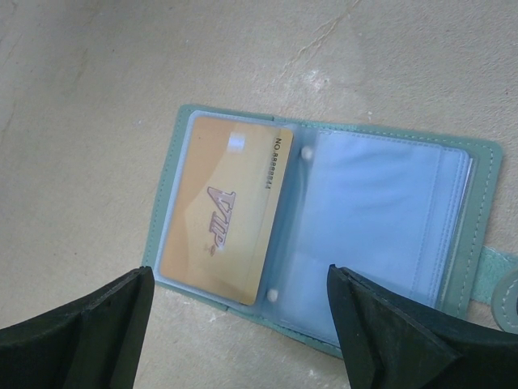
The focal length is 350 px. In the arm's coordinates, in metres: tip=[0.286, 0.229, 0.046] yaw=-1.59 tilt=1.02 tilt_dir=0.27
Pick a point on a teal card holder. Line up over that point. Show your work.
Teal card holder: pixel (478, 195)
Where the gripper would land: (258, 284)
Offset right in the picture ≈ 0.094 m
Offset up in the picture ≈ 0.035 m
Picture right, in the arm's axes = (cos(yaw), sin(yaw)) = (cos(-1.59), sin(-1.59)) = (-0.019, -1.000)
Picture up, in the arm's axes = (-sin(yaw), cos(yaw)) = (1.000, -0.019)
Move = offset right · picture right + offset up · picture up = 0.094 · (-0.019, -1.000) + 0.035 · (1.000, -0.019) = (0.033, -0.095) m
Target = tip + move = (0.286, 0.229) + (0.033, -0.095) = (0.319, 0.134) m
Length of the move = √(0.033² + (-0.095)²) = 0.101 m
Lined up to begin with (within 0.02 m)? 0.101 ≥ 0.02, so no
